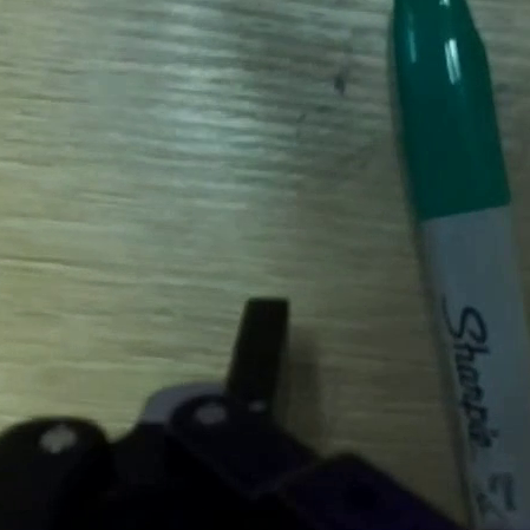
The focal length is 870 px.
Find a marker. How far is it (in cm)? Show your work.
Position in the image: (473, 255)
Opposite edges: (419, 258), (514, 243)
Size in pixels = sqrt((514 - 419)^2 + (258 - 243)^2) = 96 px
Real size ≈ 2.0 cm
Distance from the camera = focal length * real size / size in pixels = 870 * 2.0 / 96 = 18.1 cm
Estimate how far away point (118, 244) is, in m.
0.192
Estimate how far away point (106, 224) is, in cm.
19.2
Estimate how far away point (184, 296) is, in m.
0.192
